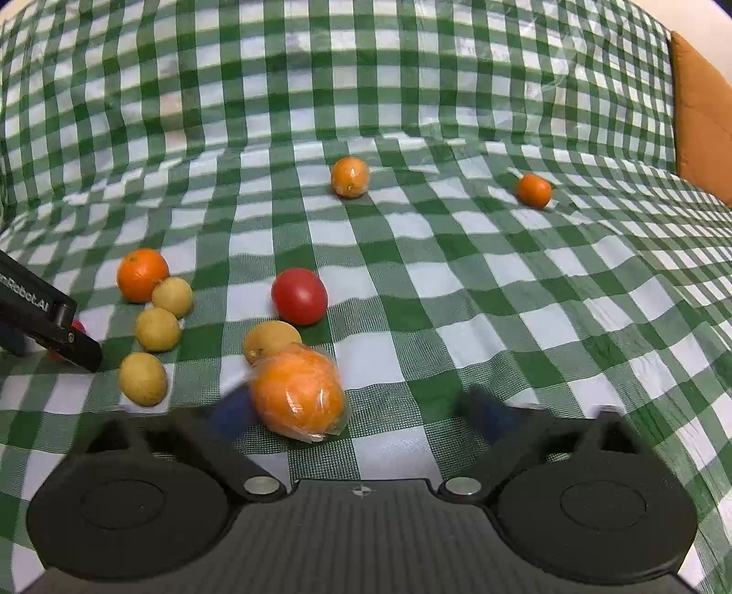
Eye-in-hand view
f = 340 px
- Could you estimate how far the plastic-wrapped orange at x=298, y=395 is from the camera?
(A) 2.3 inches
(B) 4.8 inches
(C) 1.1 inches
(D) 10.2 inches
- B
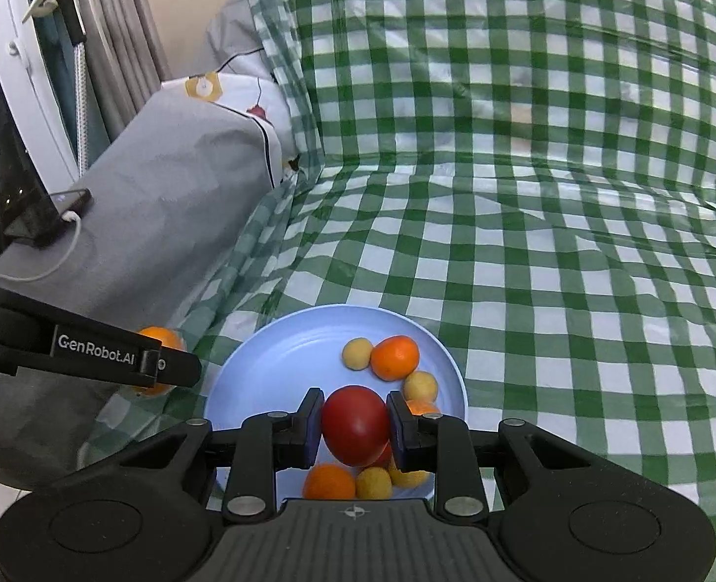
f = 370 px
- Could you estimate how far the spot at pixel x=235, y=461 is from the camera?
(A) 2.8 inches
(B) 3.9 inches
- A
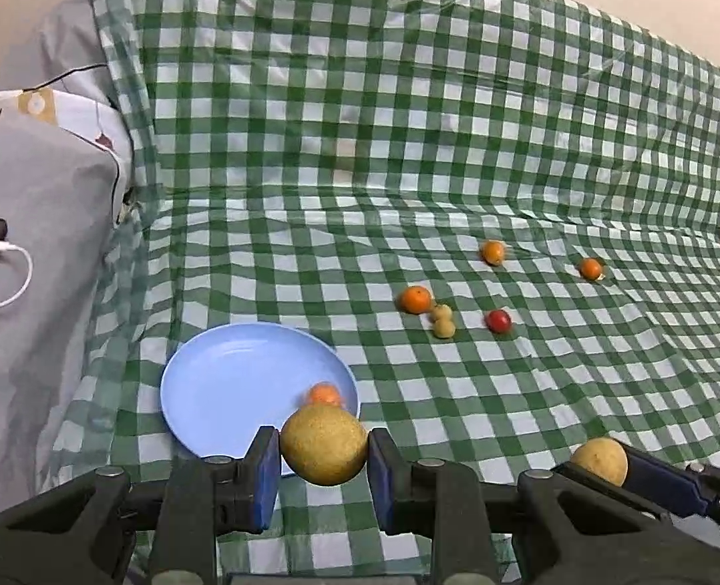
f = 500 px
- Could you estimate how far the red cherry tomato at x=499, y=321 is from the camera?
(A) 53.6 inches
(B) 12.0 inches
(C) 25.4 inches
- C
